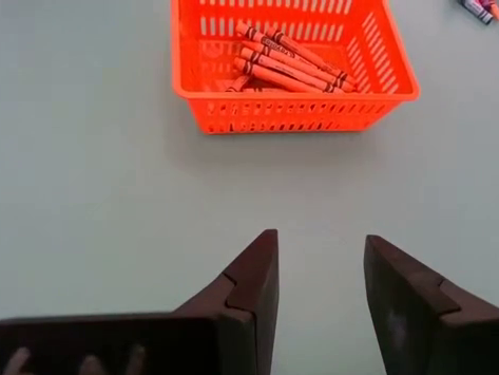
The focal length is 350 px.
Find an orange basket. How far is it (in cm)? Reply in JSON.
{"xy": [345, 27], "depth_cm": 28.1}
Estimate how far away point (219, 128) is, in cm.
23.0
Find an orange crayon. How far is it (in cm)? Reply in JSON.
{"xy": [307, 69], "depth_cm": 25.6}
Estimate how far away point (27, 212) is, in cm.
19.4
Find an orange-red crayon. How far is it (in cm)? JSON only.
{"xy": [251, 56], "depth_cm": 25.0}
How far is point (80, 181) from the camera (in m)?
0.21
